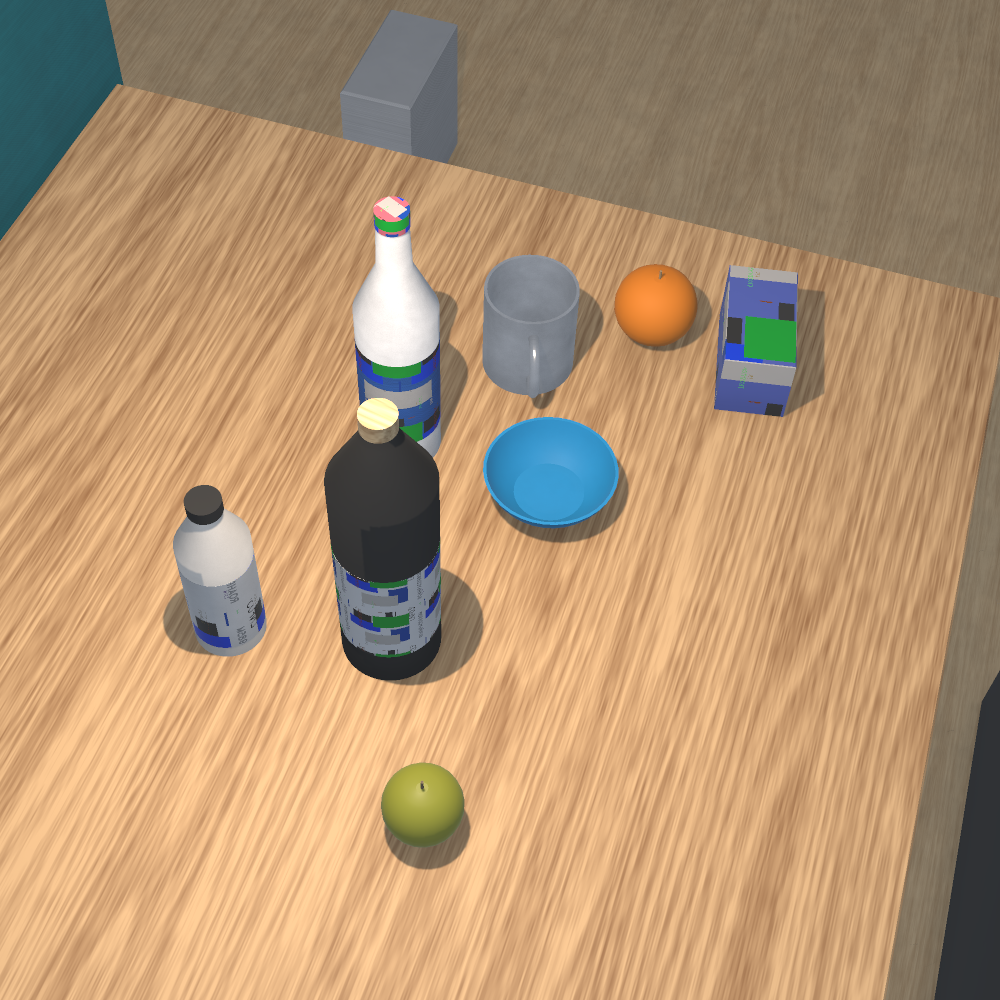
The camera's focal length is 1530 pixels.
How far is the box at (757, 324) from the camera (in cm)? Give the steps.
Actual span ~ 14.7 cm
Endpoints: (753, 413), (761, 269)
Span in the image = sqrt((761 - 753)**2 + (413 - 269)**2) = 144 px
Depth = focal length * actual span / span in the image = 1530 * 14.7 / 144 = 156.2 cm
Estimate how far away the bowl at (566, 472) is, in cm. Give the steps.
Actual span ~ 12.5 cm
Endpoints: (483, 472), (617, 472)
Span in the image = 617 - 483 = 134 px
Depth = focal length * actual span / span in the image = 1530 * 12.5 / 134 = 142.7 cm
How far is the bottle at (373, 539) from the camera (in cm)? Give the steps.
Actual span ~ 8.5 cm
Endpoints: (330, 540), (439, 538)
Span in the image = sqrt((439 - 330)**2 + (540 - 538)**2) = 109 px
Depth = focal length * actual span / span in the image = 1530 * 8.5 / 109 = 119.3 cm
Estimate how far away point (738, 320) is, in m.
1.491
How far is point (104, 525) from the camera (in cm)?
142.0
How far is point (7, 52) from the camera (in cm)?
155.1
